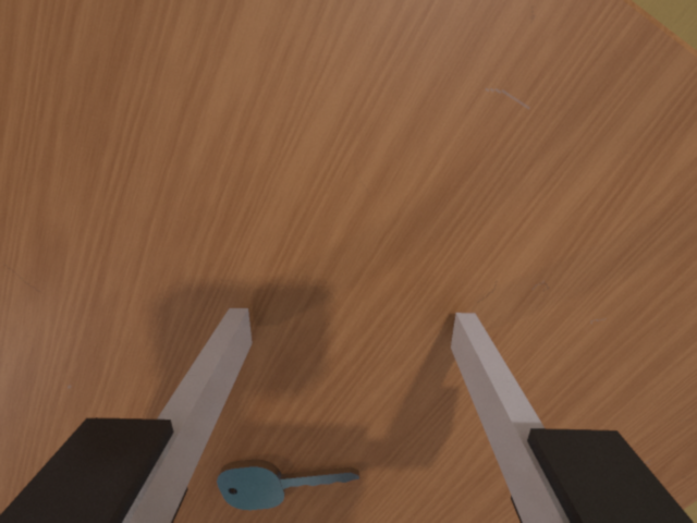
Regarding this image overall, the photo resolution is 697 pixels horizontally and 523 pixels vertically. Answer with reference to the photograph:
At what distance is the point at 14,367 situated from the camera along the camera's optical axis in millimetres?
125

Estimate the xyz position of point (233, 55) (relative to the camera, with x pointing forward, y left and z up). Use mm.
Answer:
(85, 28, 50)

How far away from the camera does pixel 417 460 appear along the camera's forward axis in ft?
0.457

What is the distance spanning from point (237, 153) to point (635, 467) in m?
0.106

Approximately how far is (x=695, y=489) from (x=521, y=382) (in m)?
0.098

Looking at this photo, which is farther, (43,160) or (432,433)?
(432,433)

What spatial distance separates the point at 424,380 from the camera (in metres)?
0.123

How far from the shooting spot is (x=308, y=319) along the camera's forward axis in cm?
11.4

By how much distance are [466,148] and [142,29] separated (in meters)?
0.085

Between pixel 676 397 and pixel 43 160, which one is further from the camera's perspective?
pixel 676 397

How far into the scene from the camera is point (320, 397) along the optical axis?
12.7 centimetres

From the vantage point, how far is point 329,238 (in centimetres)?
10.3

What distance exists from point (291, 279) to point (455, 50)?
0.075 metres

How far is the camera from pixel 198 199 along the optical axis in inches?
3.90

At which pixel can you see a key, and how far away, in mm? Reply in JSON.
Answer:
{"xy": [270, 483], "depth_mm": 141}

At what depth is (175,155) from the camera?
0.309 ft

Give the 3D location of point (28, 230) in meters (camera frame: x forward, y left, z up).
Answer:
(0.104, 0.095, 0.009)
